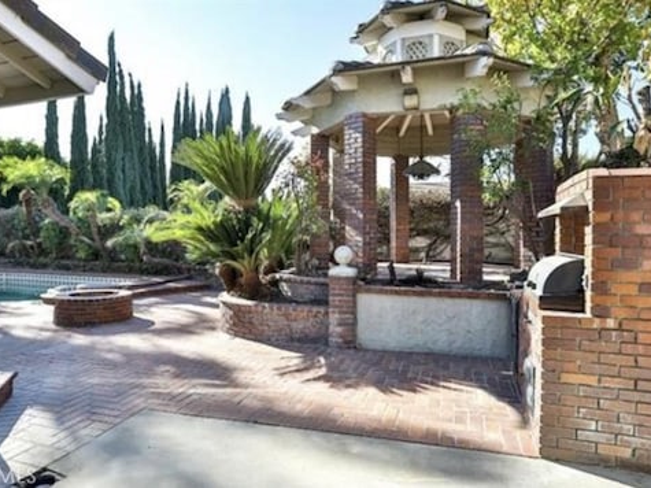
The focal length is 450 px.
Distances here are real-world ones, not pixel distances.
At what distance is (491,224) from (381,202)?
4288 mm

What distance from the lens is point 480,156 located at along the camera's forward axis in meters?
8.06

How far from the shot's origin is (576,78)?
704 centimetres

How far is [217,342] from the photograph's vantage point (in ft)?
25.4

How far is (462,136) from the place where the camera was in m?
8.20

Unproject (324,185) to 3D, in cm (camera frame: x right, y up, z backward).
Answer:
(-4, 135, -1036)

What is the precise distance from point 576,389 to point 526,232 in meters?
5.34

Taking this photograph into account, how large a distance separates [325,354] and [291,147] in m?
4.20

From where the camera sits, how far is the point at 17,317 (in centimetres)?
986

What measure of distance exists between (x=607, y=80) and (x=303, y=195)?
548 centimetres

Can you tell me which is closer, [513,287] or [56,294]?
[513,287]

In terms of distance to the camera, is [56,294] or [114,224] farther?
[114,224]

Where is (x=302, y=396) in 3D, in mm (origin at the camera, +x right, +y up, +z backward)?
(-266, -1730, -5065)

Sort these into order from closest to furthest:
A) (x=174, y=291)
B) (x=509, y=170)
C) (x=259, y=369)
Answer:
(x=259, y=369) → (x=509, y=170) → (x=174, y=291)

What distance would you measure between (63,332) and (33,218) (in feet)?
47.5

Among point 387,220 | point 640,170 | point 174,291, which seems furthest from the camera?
point 387,220

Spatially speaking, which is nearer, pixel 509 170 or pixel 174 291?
pixel 509 170

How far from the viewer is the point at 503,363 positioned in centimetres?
652

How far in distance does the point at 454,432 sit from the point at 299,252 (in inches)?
248

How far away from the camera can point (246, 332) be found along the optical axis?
26.4ft

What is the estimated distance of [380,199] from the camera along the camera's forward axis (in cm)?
1746

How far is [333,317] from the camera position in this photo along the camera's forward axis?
7.35 metres

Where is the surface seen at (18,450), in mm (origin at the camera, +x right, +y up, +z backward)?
(-2536, -1703, -3626)
